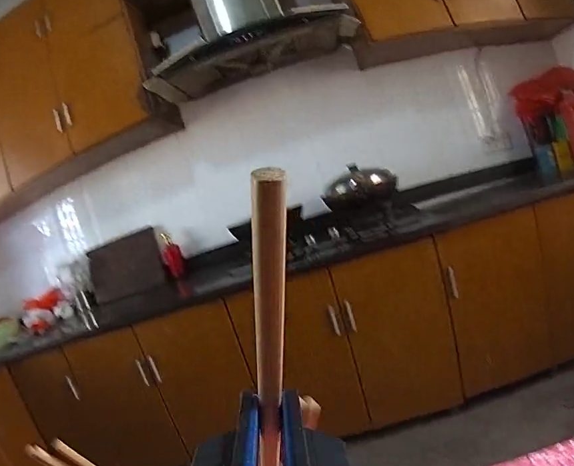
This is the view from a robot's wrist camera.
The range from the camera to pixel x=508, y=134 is 1.86 m.
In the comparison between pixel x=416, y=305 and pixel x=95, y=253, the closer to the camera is pixel x=416, y=305.
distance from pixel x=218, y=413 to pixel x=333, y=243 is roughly 0.80 m
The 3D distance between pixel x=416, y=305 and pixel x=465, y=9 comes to 1.28 m.
